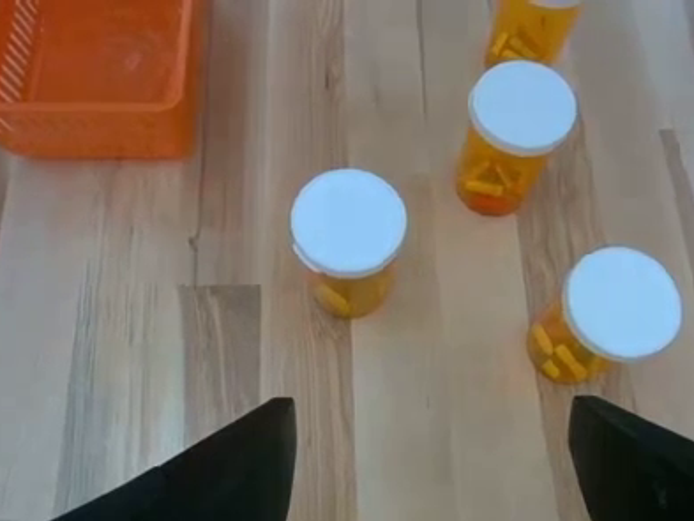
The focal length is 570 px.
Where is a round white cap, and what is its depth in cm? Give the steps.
Pixel: (620, 288)
Edges: (565, 304), (680, 304)
Size in pixels = 680 - 565 = 115 px
Physical size ≈ 4.5 cm
Distance from the camera = focal length * physical size / size in pixels = 570 * 4.5 / 115 = 22.3 cm
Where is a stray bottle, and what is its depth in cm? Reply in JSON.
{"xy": [521, 98], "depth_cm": 24.4}
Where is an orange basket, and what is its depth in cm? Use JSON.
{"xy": [59, 73], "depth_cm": 31.0}
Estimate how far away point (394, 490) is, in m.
0.26
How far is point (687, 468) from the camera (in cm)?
7.3
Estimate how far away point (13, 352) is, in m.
0.26
